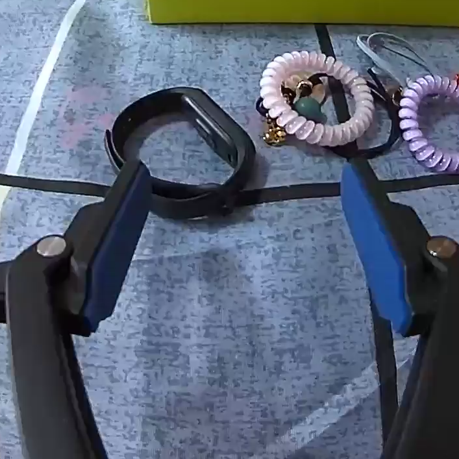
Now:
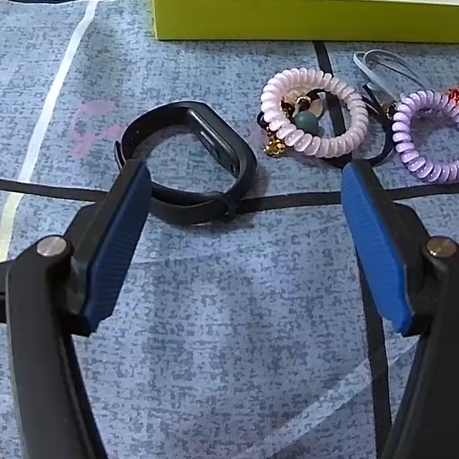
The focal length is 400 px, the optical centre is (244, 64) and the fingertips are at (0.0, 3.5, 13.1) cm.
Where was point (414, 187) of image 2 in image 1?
[423, 177]
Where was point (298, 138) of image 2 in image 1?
[300, 125]
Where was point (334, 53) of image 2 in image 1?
[336, 36]
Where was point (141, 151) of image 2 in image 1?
[134, 140]
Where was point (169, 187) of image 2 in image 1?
[164, 180]
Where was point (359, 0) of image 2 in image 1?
out of view
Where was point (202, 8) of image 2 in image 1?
out of view
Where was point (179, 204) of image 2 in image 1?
[174, 197]
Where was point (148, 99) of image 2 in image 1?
[142, 85]
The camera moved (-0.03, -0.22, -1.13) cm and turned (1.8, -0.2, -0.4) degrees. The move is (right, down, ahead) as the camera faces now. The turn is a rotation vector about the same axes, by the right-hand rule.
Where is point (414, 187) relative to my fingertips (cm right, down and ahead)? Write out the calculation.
Match in image 1: (423, 177)
Lens distortion: large, but it mostly cancels out here
With the camera's turn undone = (423, 177) rotated by (-1.8, 0.2, 0.4) degrees = (426, 192)
Disparity in x = 426 - 414 = 12 px
Pixels from centre = 426 - 244 = 182 px
Depth = (focal length · move right - pixels from centre · move ahead) / disparity = (400 · (-0.03) - 182 · (-1.13)) / 12 = (-12 - (-205.66)) / 12 = 193.66 / 12 = 16.1 cm
Right of the camera ≈ 7.7 cm
Down from the camera ≈ 5.6 cm
From the fingertips = (right, down, depth) - fingertips = (7.7, 5.6, 16.1) - (0.0, 3.5, 13.1) = (7.7, 2.1, 3.0) cm
Between the fingers? no
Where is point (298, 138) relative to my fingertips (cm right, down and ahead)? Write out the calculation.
Match in image 1: (300, 125)
Lens distortion: small
With the camera's turn undone = (300, 125) rotated by (-1.8, 0.2, 0.4) degrees = (301, 138)
Disparity in x = 301 - 298 = 3 px, too small to triangulate
Depth by eye ≈ 17.4 cm
Right of the camera = (x - centre x) · depth / focal length = (298 - 244) · 17.4 / 400 = 2.3 cm
Down from the camera = (y - centre y) · depth / focal length = (138 - 64) · 17.4 / 400 = 3.2 cm
From the fingertips = (right, down, depth) - fingertips = (2.3, 3.2, 17.4) - (0.0, 3.5, 13.1) = (2.3, -0.3, 4.3) cm
Between the fingers? no
